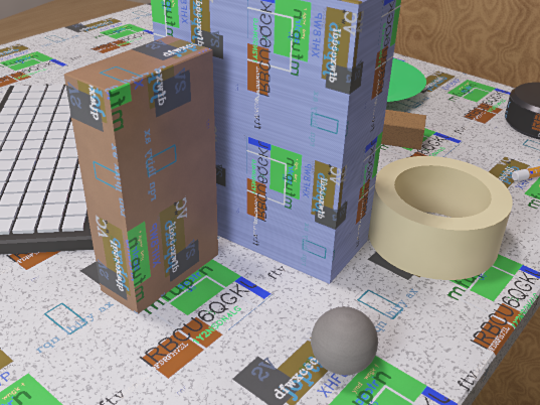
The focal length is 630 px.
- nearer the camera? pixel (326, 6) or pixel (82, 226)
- That's pixel (326, 6).
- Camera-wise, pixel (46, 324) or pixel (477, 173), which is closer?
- The nearer one is pixel (46, 324).
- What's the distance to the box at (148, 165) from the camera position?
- Estimated at 15.6 inches.
